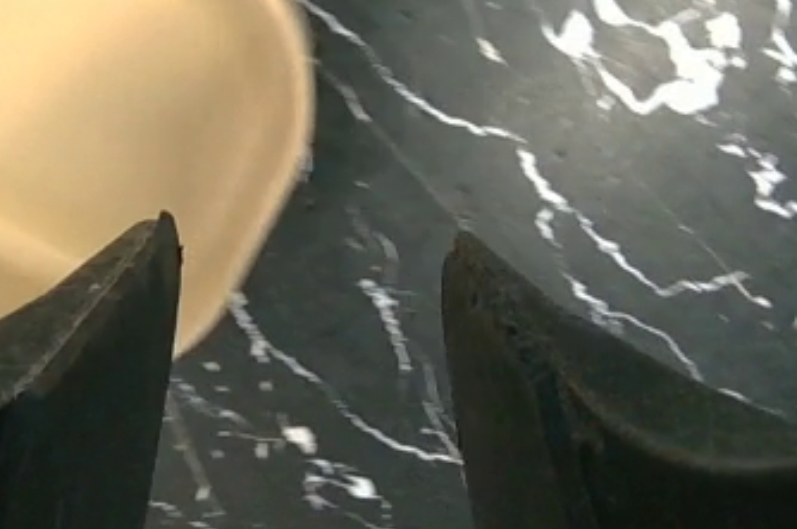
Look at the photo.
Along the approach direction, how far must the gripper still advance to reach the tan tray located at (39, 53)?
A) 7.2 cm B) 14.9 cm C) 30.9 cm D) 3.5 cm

A

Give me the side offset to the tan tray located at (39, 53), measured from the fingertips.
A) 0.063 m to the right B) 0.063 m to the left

B

